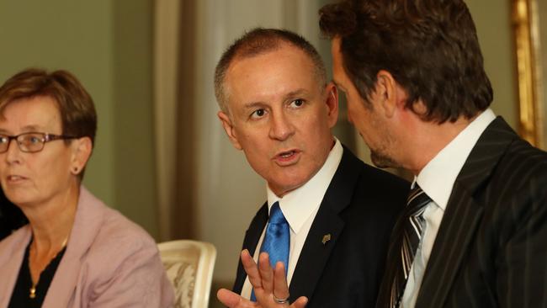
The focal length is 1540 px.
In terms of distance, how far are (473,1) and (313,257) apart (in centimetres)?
265

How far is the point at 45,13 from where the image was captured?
8.69m

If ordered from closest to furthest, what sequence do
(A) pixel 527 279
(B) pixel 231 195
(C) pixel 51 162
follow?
(A) pixel 527 279 → (C) pixel 51 162 → (B) pixel 231 195

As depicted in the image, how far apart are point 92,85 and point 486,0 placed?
123 inches

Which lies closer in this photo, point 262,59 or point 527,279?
point 527,279

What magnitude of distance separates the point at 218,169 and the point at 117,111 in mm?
1356

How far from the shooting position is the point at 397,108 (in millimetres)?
3355

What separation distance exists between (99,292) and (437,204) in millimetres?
2127

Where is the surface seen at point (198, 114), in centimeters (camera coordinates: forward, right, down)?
(805, -39, -21)

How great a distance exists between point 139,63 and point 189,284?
3282 mm

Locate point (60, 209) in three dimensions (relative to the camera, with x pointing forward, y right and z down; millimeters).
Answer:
(5789, -802, 207)

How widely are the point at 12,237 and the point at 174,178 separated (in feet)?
7.11

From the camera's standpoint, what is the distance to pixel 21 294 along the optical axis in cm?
568

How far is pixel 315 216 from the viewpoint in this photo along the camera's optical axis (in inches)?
171

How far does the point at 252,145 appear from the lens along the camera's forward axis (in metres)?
4.43

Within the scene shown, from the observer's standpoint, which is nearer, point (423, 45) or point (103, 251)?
point (423, 45)

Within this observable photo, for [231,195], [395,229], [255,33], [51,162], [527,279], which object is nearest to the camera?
[527,279]

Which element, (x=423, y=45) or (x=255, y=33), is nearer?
(x=423, y=45)

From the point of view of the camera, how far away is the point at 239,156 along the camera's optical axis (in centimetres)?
778

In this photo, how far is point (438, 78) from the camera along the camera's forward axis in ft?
10.6

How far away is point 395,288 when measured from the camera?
355 cm

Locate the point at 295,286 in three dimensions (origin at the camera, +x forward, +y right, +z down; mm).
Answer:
(4141, 60, 356)

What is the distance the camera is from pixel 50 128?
574 centimetres
